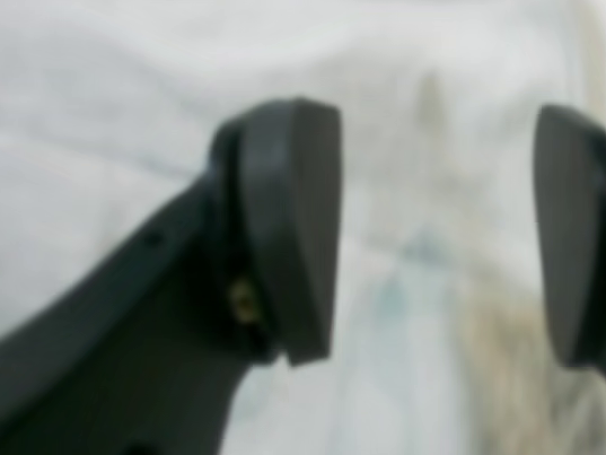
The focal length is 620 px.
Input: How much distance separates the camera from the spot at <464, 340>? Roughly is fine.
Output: I'd say 161mm.
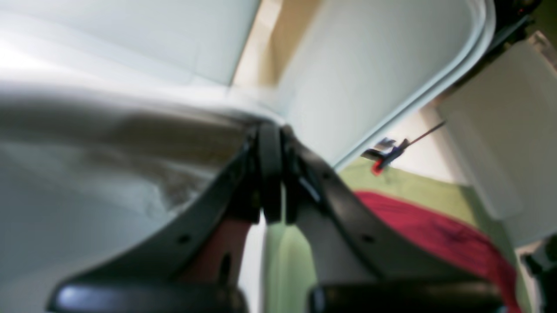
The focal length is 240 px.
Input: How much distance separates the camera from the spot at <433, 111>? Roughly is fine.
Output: I'd say 1248mm.
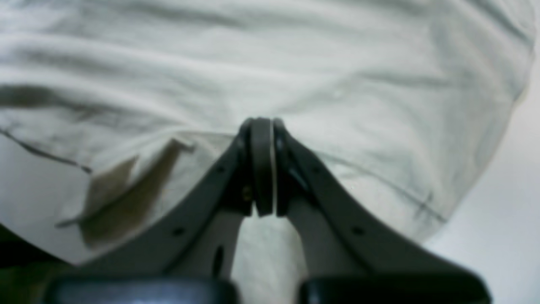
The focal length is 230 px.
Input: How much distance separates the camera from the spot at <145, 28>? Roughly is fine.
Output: I'd say 166mm.
